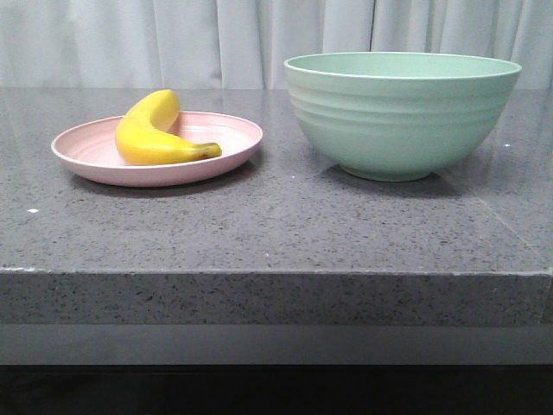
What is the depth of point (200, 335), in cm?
29.3
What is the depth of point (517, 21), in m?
0.793
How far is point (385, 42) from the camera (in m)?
0.797
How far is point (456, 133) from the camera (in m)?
0.317
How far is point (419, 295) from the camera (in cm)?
25.6
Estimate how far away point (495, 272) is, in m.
0.250
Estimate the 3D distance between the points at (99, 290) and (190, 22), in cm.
66.3
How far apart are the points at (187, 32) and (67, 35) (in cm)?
22.9
